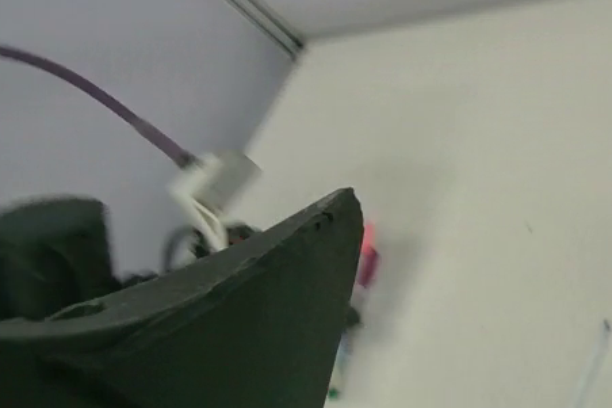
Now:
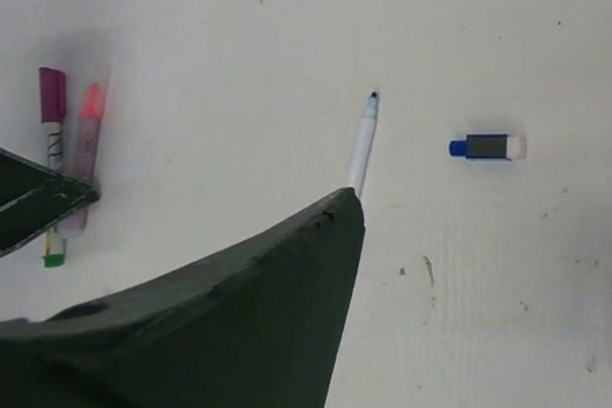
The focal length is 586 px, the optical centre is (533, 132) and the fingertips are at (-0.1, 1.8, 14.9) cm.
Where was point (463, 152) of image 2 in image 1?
out of view
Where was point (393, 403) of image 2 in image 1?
out of view
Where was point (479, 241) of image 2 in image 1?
out of view
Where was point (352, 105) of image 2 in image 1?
[589, 331]
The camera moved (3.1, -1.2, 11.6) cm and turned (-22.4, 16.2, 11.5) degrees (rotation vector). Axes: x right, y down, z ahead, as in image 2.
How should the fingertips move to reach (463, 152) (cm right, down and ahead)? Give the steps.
In image 1: out of view, so can't triangulate
Depth by eye: about 31.7 cm
Right of the camera = (x - centre x) * depth / focal length = (463 - 533) * 31.7 / 586 = -3.8 cm
Down from the camera = (y - centre y) * depth / focal length = (152 - 132) * 31.7 / 586 = 1.1 cm
Offset = (right, down, depth) - fingertips = (-3.8, 1.1, 31.7) - (-0.1, 1.8, 14.9) = (-3.7, -0.7, 16.8) cm
Between the fingers? no
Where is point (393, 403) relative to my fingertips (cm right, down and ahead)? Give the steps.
In image 1: out of view, so can't triangulate
Depth by eye: about 31.3 cm
Right of the camera = (x - centre x) * depth / focal length = (393 - 533) * 31.3 / 586 = -7.5 cm
Down from the camera = (y - centre y) * depth / focal length = (403 - 132) * 31.3 / 586 = 14.5 cm
Offset = (right, down, depth) - fingertips = (-7.5, 14.5, 31.3) - (-0.1, 1.8, 14.9) = (-7.4, 12.7, 16.4) cm
Between the fingers? no
